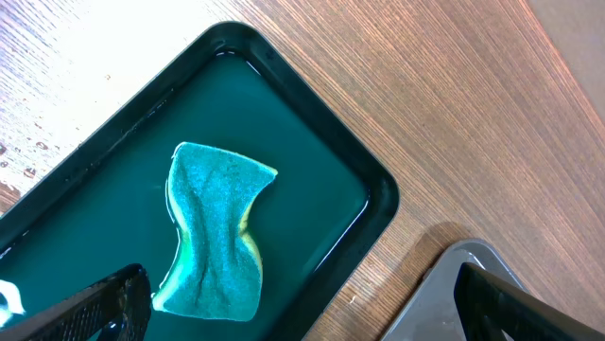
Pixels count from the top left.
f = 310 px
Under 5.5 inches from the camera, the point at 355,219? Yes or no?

no

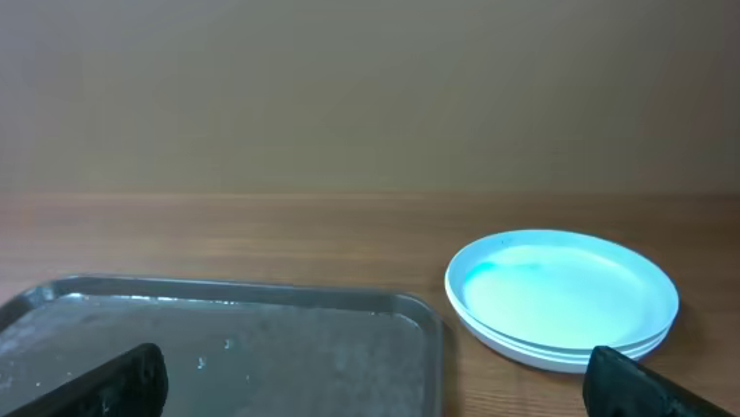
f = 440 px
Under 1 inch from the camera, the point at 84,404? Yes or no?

no

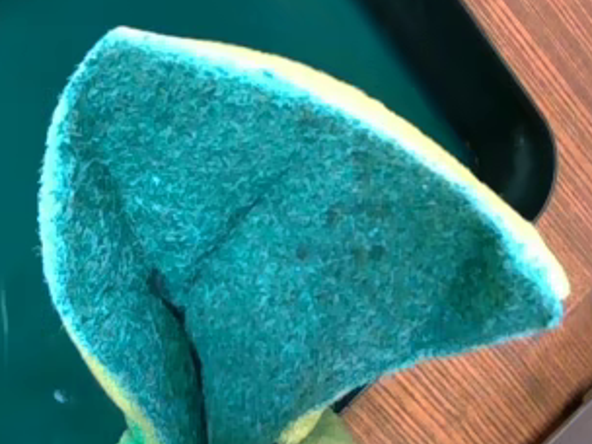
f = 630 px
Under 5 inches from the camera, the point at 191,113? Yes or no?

yes

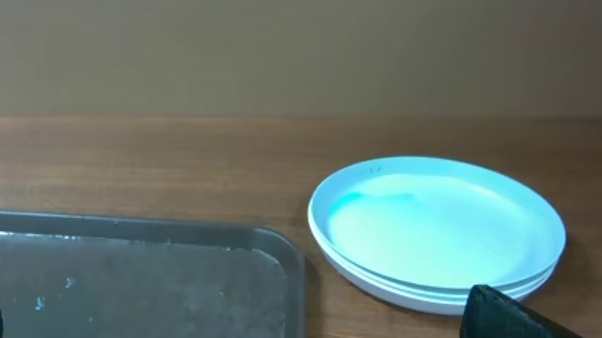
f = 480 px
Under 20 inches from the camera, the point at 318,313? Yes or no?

yes

